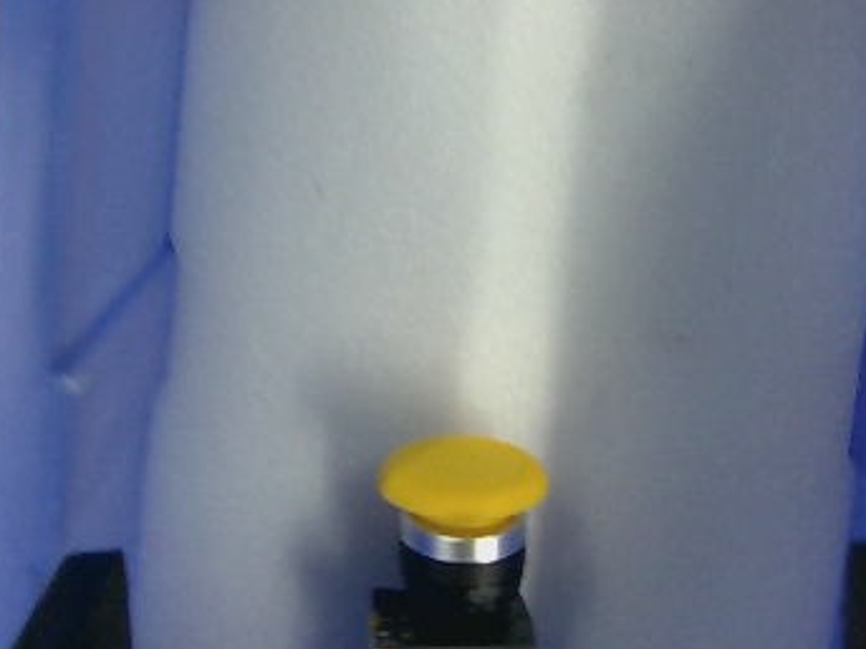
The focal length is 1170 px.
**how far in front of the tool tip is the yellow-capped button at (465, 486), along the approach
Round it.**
10 centimetres more.

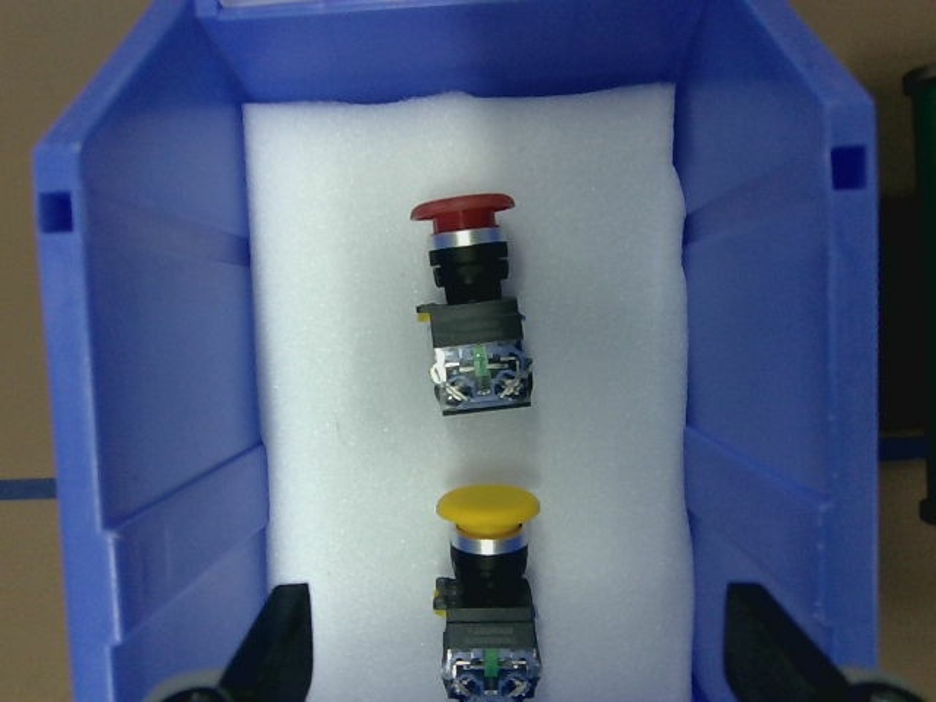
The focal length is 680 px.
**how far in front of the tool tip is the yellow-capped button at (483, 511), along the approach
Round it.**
9 centimetres more.

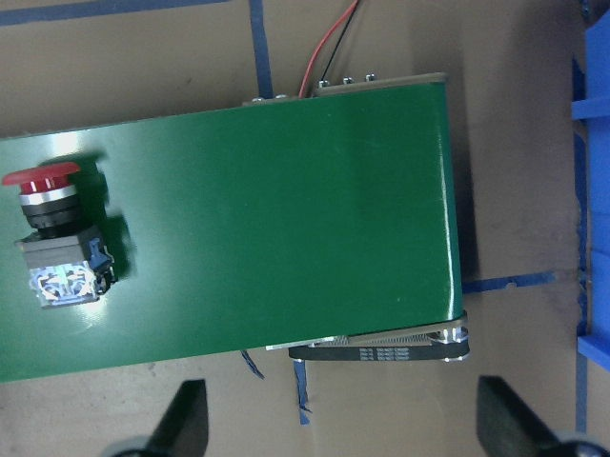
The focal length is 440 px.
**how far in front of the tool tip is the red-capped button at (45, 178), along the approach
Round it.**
9 centimetres more.

